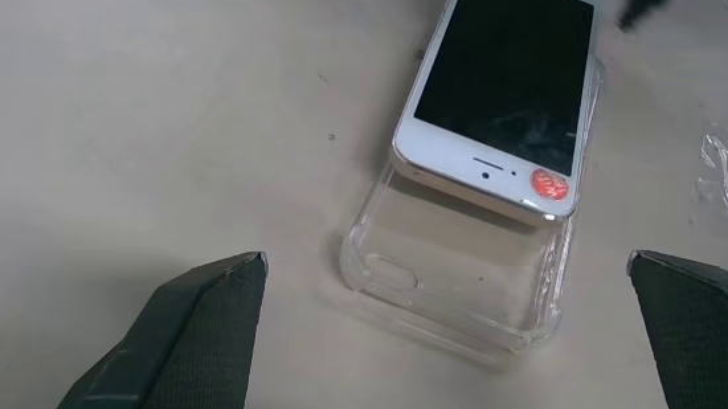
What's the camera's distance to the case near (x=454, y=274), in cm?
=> 14.1
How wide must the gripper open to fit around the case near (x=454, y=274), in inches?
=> 2.4
